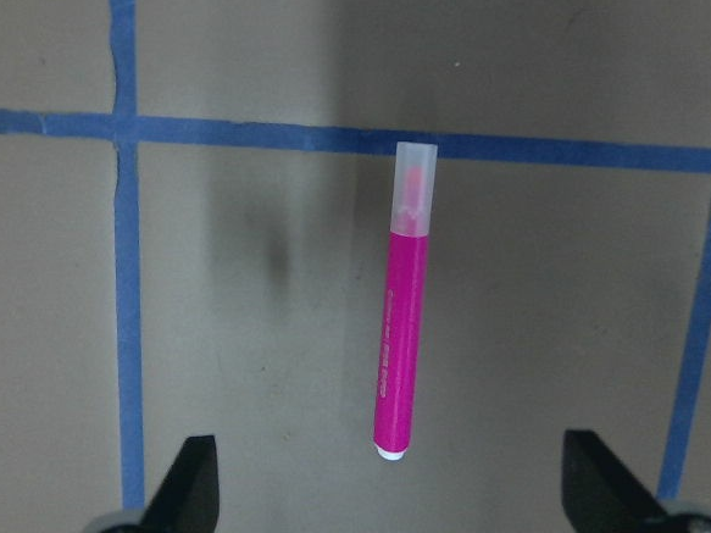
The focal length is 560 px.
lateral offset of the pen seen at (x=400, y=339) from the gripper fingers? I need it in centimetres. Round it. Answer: Right: 1 centimetre.
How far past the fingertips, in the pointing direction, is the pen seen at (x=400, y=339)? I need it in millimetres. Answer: 59 millimetres.
